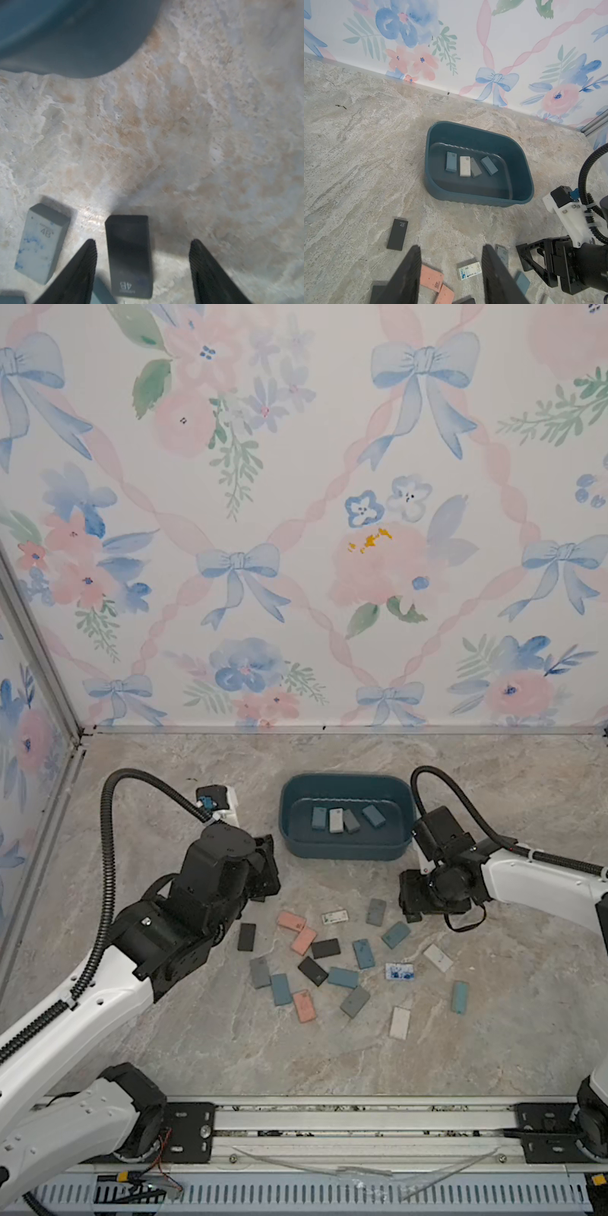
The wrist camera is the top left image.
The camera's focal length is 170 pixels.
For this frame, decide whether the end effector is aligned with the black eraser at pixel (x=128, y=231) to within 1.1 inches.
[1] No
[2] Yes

2

